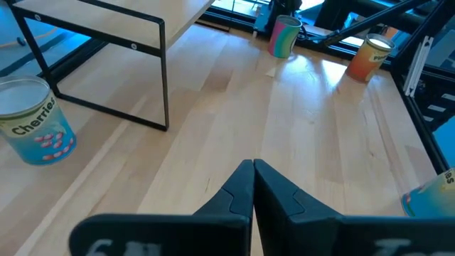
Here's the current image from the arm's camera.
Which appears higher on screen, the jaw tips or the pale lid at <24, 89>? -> The pale lid at <24, 89>
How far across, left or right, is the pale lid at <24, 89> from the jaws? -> 9.9 in left
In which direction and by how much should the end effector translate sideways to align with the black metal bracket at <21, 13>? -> 10.8 in left
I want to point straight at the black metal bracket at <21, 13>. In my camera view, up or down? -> Up
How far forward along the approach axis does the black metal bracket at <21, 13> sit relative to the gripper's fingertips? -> 8.8 in
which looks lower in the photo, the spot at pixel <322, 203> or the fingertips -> The spot at pixel <322, 203>
